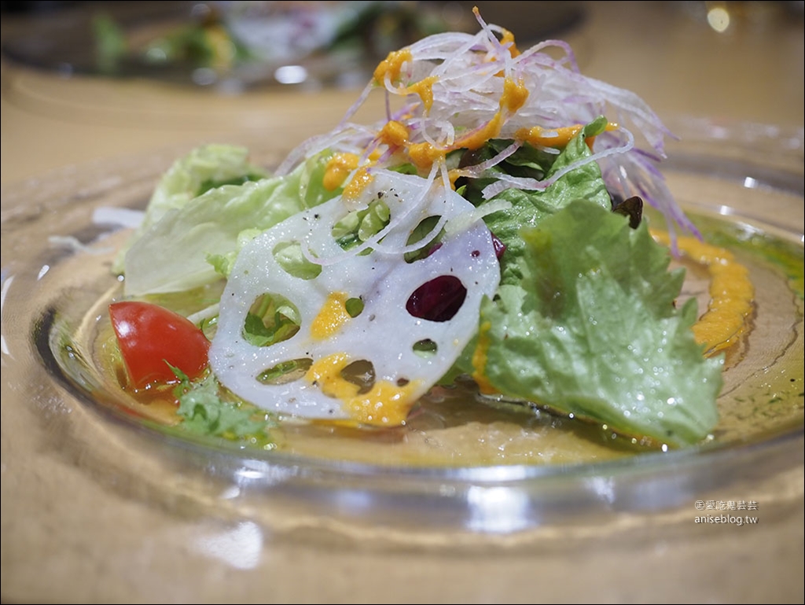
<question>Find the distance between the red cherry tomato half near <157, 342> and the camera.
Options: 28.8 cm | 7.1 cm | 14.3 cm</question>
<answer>28.8 cm</answer>
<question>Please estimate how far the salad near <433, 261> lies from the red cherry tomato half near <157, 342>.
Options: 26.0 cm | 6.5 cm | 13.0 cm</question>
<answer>6.5 cm</answer>
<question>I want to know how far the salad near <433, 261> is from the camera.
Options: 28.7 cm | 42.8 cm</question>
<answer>28.7 cm</answer>
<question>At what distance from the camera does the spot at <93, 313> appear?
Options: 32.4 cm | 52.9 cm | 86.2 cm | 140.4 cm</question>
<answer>32.4 cm</answer>
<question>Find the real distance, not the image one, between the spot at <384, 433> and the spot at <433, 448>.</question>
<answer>1.1 cm</answer>
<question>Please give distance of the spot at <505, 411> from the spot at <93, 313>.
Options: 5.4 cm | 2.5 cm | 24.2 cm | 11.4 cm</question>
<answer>11.4 cm</answer>
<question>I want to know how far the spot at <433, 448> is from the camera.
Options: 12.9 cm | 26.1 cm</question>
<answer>26.1 cm</answer>
